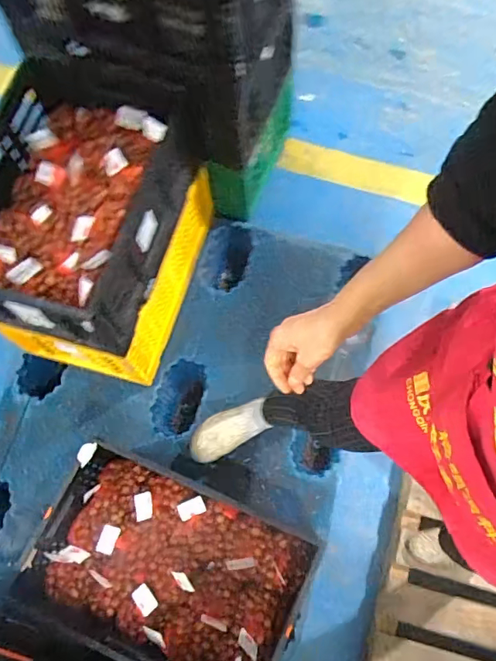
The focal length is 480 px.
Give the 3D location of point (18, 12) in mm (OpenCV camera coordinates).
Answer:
(-489, -663, 1218)

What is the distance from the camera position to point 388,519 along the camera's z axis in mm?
1312

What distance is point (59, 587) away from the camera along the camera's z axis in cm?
106.5

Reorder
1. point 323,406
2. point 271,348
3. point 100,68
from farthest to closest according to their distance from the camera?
point 100,68
point 323,406
point 271,348

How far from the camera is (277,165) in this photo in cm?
181.8

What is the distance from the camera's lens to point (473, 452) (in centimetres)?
44.7

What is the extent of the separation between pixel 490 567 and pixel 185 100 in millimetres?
1151

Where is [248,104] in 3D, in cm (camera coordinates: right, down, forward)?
(0.8, -52.6, 128.1)

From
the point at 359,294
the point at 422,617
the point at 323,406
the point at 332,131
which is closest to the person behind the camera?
the point at 359,294

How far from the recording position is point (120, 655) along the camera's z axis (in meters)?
0.916

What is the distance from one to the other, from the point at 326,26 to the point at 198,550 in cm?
195.8

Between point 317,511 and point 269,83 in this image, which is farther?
point 269,83

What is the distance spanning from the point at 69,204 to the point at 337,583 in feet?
3.945

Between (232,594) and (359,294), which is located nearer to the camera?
(359,294)

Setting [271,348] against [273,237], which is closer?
[271,348]

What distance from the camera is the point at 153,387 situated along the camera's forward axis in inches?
53.96

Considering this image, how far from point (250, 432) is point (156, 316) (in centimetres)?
44.5

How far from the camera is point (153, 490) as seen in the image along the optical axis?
3.772ft

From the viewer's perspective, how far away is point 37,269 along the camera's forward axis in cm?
111.0

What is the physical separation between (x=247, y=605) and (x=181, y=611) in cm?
15.3

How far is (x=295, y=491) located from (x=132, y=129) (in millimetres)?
985

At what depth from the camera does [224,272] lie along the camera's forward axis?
1514mm

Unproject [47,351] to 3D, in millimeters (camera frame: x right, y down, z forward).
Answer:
(-540, 69, 1360)
